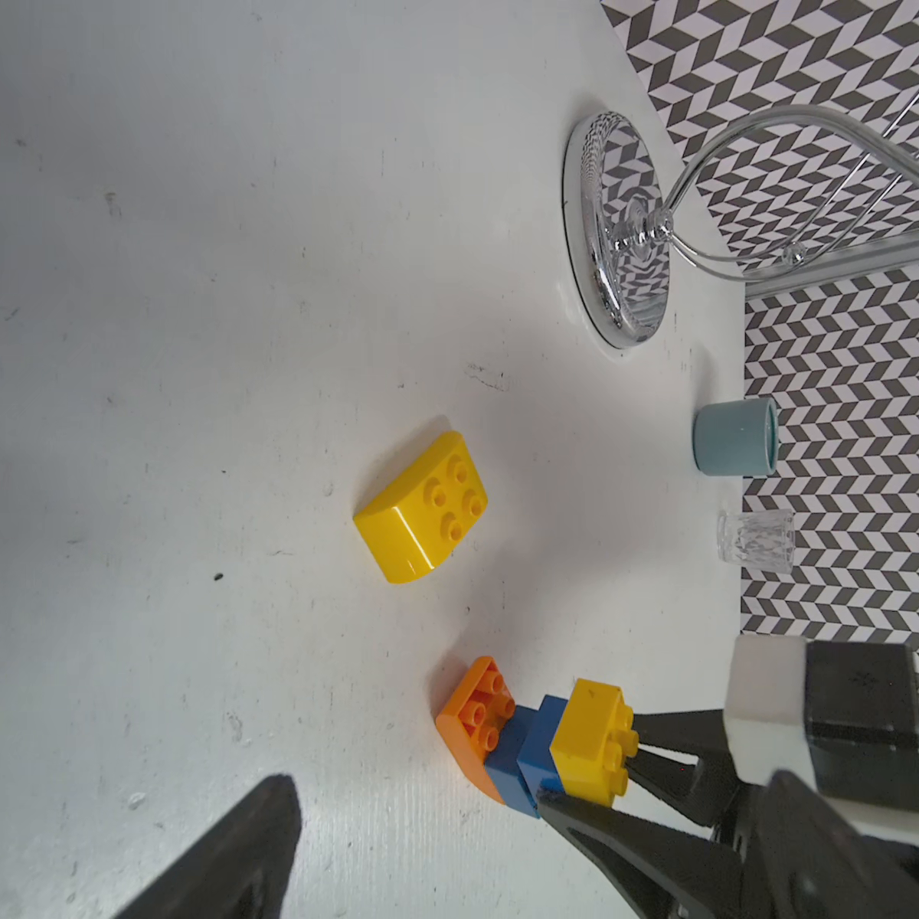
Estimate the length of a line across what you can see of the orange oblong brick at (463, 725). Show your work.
True span ~ 3.2 cm
Opposite edges: (435, 722), (501, 730)
Span in the image = sqrt((501 - 435)**2 + (730 - 722)**2) = 66 px
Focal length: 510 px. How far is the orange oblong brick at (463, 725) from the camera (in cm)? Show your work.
Depth = focal length * true span / span in the image = 510 * 3.2 / 66 = 24.7 cm
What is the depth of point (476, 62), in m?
0.28
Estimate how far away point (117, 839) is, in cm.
14.1
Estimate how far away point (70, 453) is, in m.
0.13
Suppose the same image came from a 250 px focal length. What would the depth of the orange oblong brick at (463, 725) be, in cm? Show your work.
Depth = focal length * true span / span in the image = 250 * 3.2 / 66 = 12.1 cm
